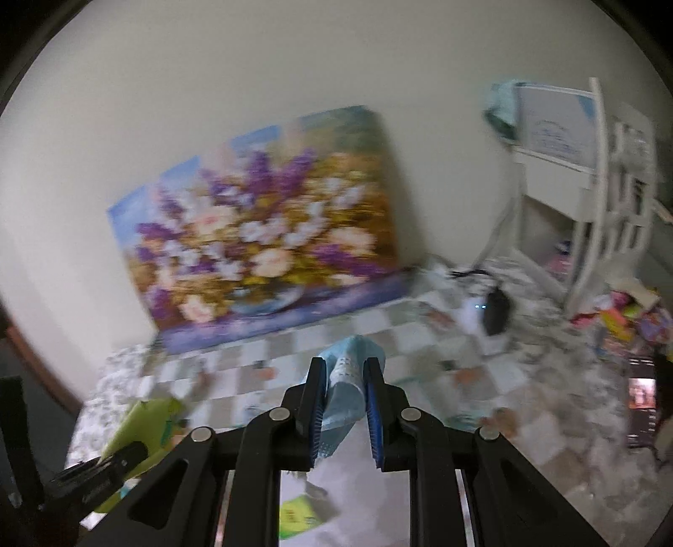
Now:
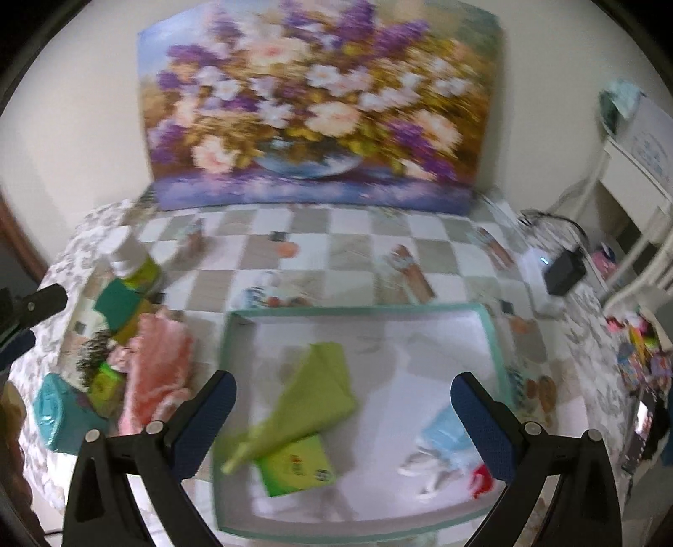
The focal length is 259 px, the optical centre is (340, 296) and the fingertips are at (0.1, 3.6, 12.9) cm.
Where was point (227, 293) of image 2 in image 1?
[231, 413]
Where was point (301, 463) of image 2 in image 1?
[293, 514]
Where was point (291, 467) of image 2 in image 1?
[286, 517]
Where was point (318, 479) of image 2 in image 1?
[307, 523]
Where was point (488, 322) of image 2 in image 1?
[429, 386]
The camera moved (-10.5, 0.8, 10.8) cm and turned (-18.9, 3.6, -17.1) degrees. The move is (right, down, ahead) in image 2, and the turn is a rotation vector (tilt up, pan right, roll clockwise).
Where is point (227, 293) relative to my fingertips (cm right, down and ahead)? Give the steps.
Match in image 1: (231, 413)
Lens distortion: too large to triangulate
Estimated depth ≈ 31.8 cm
Right of the camera ≈ -14.9 cm
Down from the camera ≈ -0.5 cm
Offset = (right, down, depth) - fingertips = (-14.9, -0.5, 31.8) - (0.1, 3.6, 12.9) = (-15.0, -4.1, 18.9) cm
Between the fingers? no
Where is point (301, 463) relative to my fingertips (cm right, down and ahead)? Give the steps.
Match in image 1: (293, 514)
Lens distortion: too large to triangulate
Estimated depth ≈ 18.9 cm
Right of the camera ≈ -3.4 cm
Down from the camera ≈ 14.5 cm
Offset = (right, down, depth) - fingertips = (-3.4, 14.5, 18.9) - (0.1, 3.6, 12.9) = (-3.5, 10.9, 6.0) cm
Between the fingers? no
